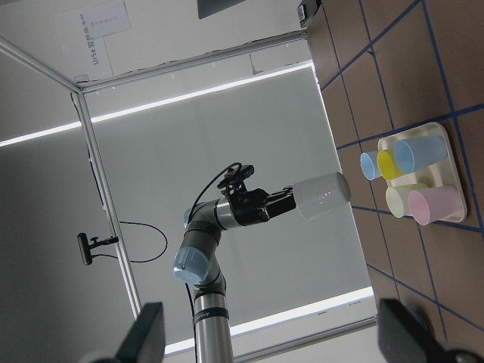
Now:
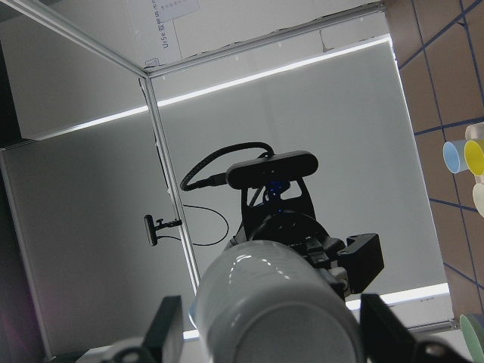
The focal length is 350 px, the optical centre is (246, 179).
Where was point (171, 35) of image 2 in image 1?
[101, 52]
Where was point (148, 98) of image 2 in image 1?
[81, 114]
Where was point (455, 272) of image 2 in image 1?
[376, 271]
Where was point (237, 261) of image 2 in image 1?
moved
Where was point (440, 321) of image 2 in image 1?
[366, 318]
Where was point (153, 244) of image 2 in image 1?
[88, 263]
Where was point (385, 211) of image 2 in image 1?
[314, 222]
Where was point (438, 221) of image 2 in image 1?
[360, 226]
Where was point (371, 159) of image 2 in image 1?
[300, 174]
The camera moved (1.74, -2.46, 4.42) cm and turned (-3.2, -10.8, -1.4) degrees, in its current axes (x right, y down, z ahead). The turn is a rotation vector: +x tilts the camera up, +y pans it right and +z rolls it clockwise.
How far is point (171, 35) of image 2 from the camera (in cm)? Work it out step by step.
In image 1: (101, 52)
Lens distortion: small
Without the rotation = (101, 52) rotated by (3.2, 10.8, 1.4) degrees = (174, 35)
Disparity in x = 174 - 171 = 3 px, too small to triangulate
Depth by eye: about 229.3 cm
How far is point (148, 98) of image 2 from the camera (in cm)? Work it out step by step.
In image 1: (81, 114)
Lens distortion: small
Without the rotation = (81, 114) rotated by (3.2, 10.8, 1.4) degrees = (156, 95)
Disparity in x = 156 - 148 = 8 px, too small to triangulate
Depth by eye: about 130.0 cm
